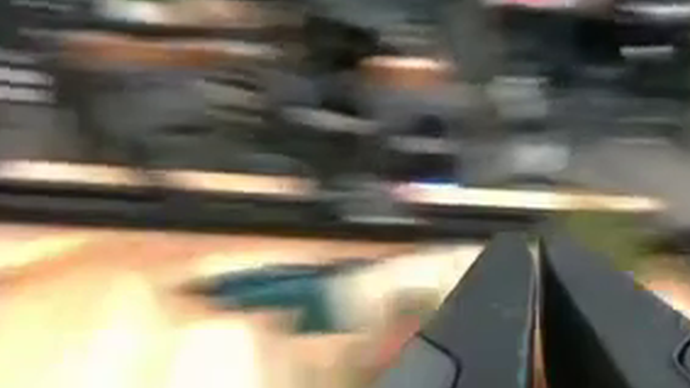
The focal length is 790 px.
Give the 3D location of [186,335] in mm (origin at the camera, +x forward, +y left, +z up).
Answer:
(616, 113, -103)

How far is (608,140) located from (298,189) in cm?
352.8

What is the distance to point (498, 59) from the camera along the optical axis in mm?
4027

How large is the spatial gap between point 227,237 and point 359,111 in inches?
9.68

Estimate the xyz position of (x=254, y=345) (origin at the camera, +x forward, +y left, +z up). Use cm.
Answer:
(60.5, 6.2, -10.9)

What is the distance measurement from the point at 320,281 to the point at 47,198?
28.6cm

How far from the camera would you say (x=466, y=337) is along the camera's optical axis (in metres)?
0.073

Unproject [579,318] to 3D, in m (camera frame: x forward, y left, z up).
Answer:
(0.079, -0.024, -0.013)

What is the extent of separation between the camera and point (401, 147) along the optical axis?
0.605 m

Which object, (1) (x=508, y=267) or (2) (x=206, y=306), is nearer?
(1) (x=508, y=267)

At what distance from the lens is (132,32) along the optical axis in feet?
5.905

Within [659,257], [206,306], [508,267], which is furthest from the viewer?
[659,257]

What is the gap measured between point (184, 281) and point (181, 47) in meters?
1.116

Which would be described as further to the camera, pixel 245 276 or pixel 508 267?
pixel 245 276

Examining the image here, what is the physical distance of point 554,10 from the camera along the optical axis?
156.00 inches

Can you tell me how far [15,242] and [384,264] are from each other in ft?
1.056

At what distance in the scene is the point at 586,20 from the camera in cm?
398.3

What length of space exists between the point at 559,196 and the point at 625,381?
0.882m

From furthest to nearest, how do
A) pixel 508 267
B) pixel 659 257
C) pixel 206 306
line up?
1. pixel 659 257
2. pixel 206 306
3. pixel 508 267

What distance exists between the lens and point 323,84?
586mm

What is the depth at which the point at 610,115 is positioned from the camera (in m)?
4.110

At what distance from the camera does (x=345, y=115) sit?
0.593 m
